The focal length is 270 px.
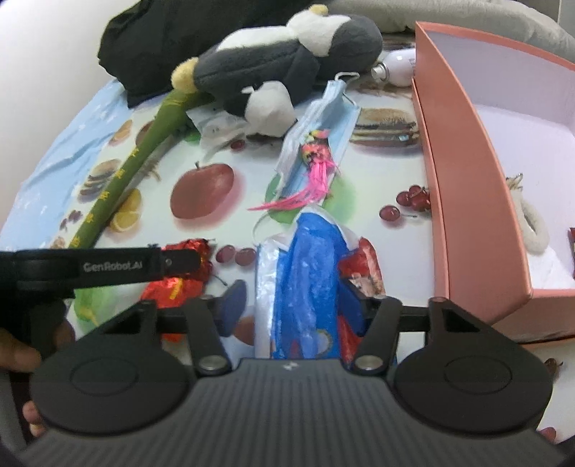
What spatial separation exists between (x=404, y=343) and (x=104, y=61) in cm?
82.6

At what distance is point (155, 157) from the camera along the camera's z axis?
36.5 cm

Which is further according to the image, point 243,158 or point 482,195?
point 243,158

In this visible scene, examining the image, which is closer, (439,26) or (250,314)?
(250,314)

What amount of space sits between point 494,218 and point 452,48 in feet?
0.964

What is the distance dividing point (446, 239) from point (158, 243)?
0.907 feet

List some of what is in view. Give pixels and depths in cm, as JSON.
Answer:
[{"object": "open pink box", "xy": [467, 180], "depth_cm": 13.4}, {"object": "pink feathered toy", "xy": [316, 172], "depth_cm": 26.2}, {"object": "white bottle", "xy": [399, 68], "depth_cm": 32.0}, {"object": "blue face mask", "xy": [323, 119], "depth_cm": 29.2}]

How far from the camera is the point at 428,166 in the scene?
0.240m

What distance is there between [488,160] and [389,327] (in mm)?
97

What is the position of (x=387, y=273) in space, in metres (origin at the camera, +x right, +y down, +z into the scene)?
(0.077, 0.042, 0.203)

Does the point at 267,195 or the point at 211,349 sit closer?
the point at 211,349

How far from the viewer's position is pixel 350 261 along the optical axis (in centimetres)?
15.9

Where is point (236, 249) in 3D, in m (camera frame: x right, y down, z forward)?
(-0.052, 0.025, 0.243)

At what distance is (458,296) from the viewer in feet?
0.437

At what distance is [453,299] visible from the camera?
14.2cm

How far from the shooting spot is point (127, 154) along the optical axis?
40.0 cm

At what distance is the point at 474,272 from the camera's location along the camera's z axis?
11.6 cm

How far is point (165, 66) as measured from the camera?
461 mm
